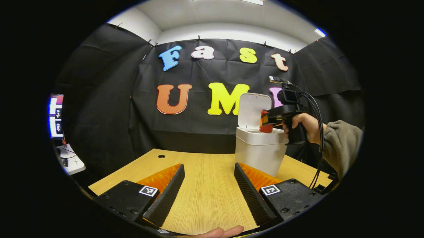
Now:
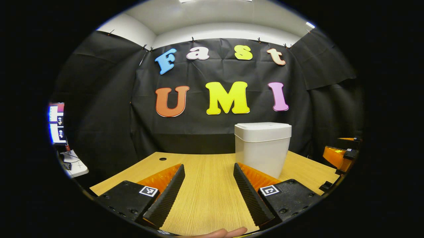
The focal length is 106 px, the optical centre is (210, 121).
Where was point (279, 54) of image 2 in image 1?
[283, 59]
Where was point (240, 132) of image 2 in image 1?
[243, 134]
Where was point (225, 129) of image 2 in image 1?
[225, 130]
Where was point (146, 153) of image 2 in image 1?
[144, 150]
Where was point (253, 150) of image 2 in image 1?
[254, 152]
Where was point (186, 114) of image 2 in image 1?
[187, 113]
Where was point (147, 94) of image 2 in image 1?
[148, 89]
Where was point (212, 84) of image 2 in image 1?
[215, 84]
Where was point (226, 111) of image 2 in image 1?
[227, 112]
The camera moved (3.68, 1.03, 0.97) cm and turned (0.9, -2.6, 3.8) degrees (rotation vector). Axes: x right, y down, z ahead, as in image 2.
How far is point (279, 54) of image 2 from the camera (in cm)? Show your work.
Same point in image 1: (283, 59)
Lens distortion: too large to triangulate
Depth by eye ≈ 71.9 cm
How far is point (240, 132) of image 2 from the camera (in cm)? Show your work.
Same point in image 1: (243, 134)
Lens distortion: small
Without the rotation = (243, 134) rotated by (-0.9, 2.6, -3.8) degrees = (249, 133)
Disparity in x = 249 - 240 = 9 px, too small to triangulate
Depth by eye ≈ 33.1 cm
